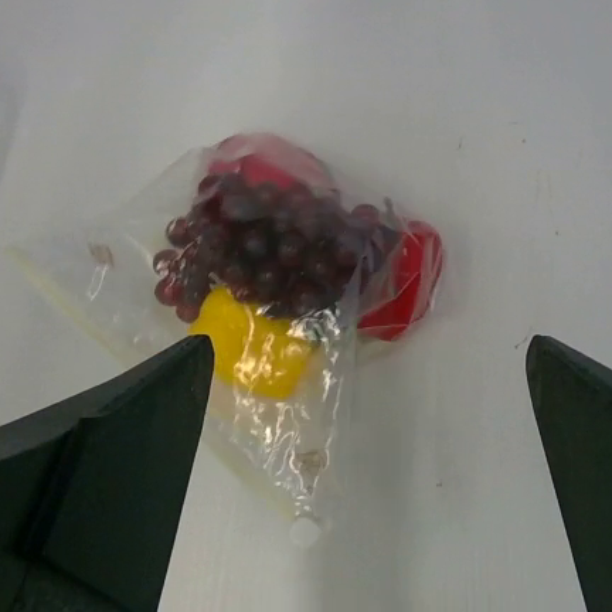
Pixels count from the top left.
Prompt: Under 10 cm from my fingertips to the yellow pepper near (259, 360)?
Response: No.

